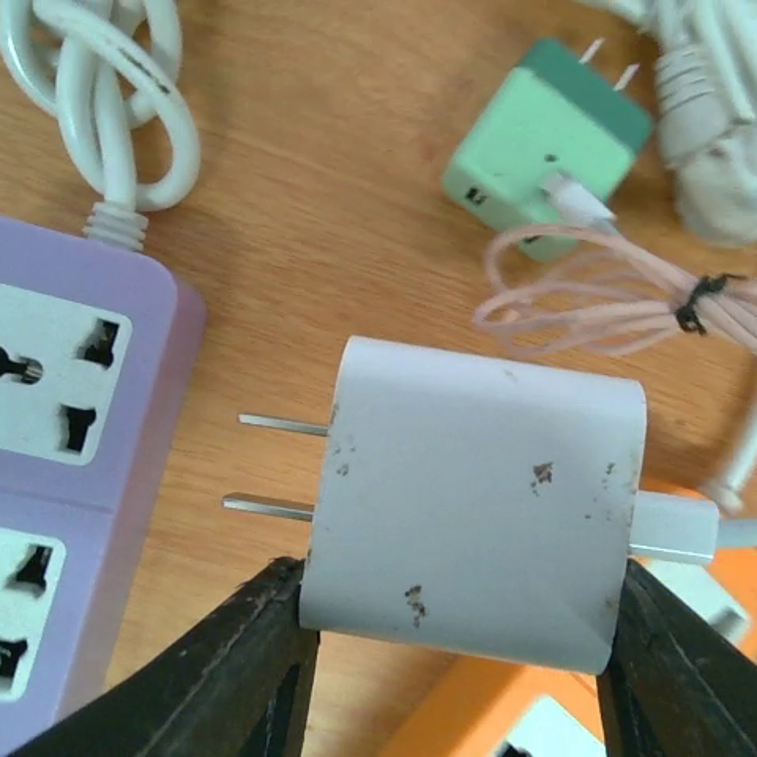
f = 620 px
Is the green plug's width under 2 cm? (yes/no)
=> no
